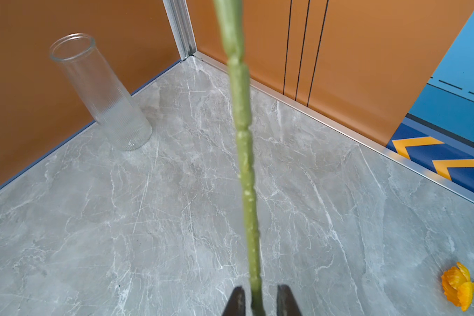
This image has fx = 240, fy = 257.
How far is it, along the gripper's heading, from the fingertips to the orange flower @ x=459, y=286? Answer: 16.1 cm
Side offset from my fingertips to the orange flower @ x=459, y=286? Answer: right 28.6 cm
